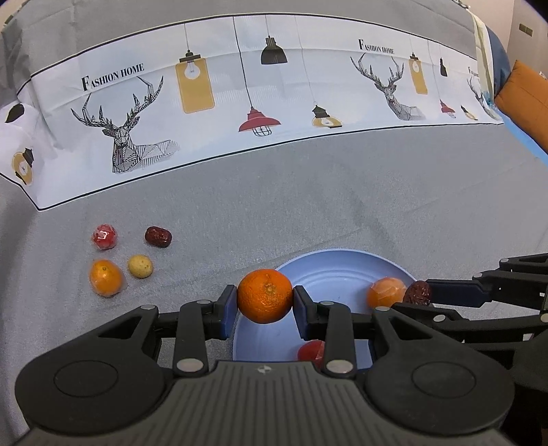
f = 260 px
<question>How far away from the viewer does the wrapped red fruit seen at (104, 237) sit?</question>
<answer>about 26.1 cm</answer>
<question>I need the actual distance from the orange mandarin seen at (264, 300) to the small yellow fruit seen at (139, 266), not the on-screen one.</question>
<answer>about 16.7 cm</answer>
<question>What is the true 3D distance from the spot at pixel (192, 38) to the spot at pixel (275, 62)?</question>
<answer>about 17.5 cm</answer>
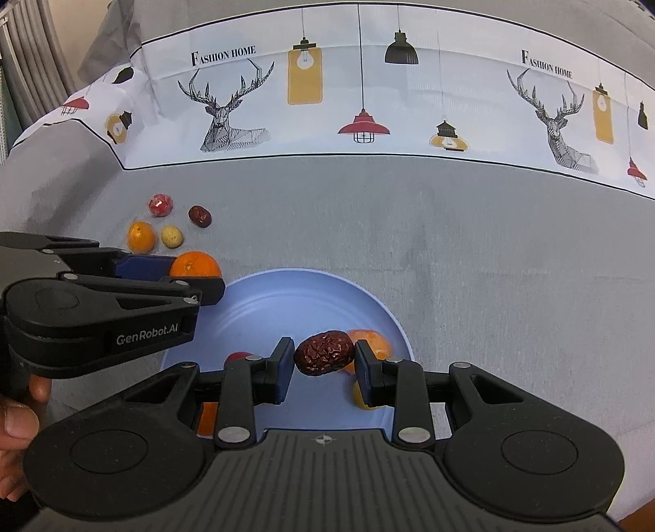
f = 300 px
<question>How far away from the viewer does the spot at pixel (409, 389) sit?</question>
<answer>about 7.8 cm</answer>
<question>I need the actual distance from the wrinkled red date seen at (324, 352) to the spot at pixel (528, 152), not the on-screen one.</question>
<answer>about 49.7 cm</answer>
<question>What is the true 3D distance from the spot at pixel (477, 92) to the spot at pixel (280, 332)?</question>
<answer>about 49.7 cm</answer>
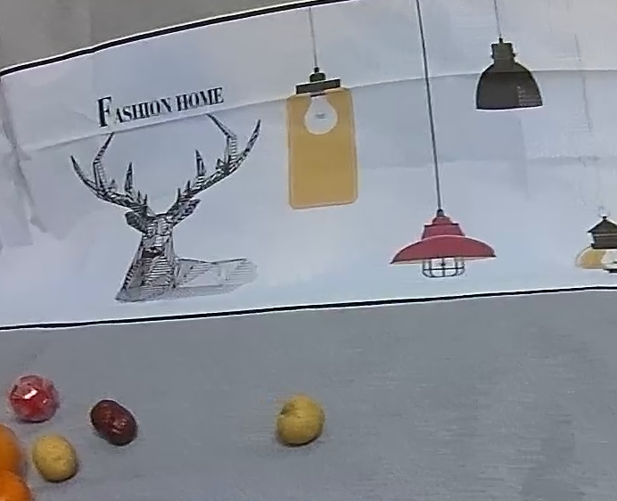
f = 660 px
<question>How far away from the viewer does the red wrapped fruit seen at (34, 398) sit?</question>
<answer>about 40.6 cm</answer>
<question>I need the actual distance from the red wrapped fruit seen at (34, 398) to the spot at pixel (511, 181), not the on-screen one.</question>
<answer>about 40.4 cm</answer>
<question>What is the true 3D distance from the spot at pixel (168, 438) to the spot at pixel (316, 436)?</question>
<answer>about 9.0 cm</answer>
